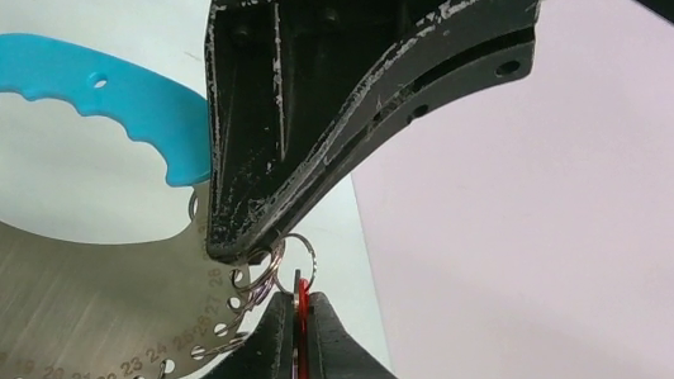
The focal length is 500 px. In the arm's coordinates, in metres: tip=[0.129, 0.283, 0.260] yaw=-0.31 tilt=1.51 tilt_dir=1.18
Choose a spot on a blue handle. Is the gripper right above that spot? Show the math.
Blue handle: at (160, 112)
Going straight down, the gripper lands at: (226, 321)
Error right in the image ~ -0.039 m
Error up in the image ~ 0.068 m
Image right, in the arm's axes = (cos(yaw), sin(yaw)) = (cos(-0.31), sin(-0.31)) = (0.952, -0.305)
Image up, in the arm's axes = (-sin(yaw), cos(yaw)) = (0.305, 0.952)
Move = error right * image right + error up * image up = -0.039 * (0.952, -0.305) + 0.068 * (0.305, 0.952) = (-0.016, 0.077) m
New position = tip + move = (0.129, 0.283) + (-0.016, 0.077) = (0.113, 0.360) m
Length of the move = sqrt((-0.016)**2 + 0.077**2) = 0.079 m
Lined up (within 0.02 m)? 0.079 >= 0.02, so no
